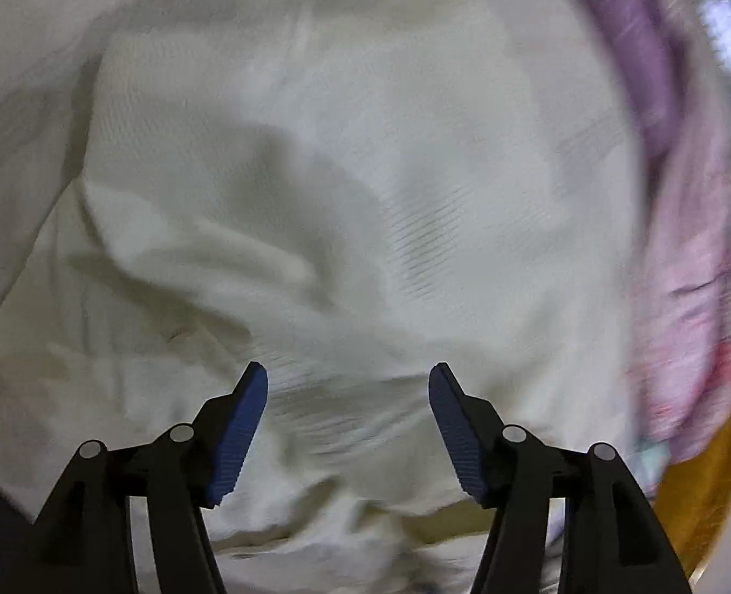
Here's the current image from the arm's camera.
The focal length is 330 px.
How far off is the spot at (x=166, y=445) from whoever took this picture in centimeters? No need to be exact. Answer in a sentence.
The estimated depth of the spot at (x=166, y=445) from the camera is 7 centimeters.

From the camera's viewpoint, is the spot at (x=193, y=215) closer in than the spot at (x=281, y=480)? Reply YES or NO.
YES.

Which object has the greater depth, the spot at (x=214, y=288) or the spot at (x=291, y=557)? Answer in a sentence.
Of the spot at (x=214, y=288) and the spot at (x=291, y=557), the camera is farther from the spot at (x=291, y=557).

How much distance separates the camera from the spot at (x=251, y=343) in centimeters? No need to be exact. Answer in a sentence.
The camera is separated from the spot at (x=251, y=343) by 17 centimeters.

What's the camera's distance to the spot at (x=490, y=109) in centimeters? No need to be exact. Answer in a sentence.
The image puts the spot at (x=490, y=109) at a depth of 24 centimeters.

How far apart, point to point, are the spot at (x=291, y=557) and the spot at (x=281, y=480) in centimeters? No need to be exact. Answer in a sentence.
The real-world distance between the spot at (x=291, y=557) and the spot at (x=281, y=480) is approximately 11 centimeters.

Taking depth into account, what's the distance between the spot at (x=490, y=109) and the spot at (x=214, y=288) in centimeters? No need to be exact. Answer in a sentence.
The Euclidean distance from the spot at (x=490, y=109) to the spot at (x=214, y=288) measures 25 centimeters.

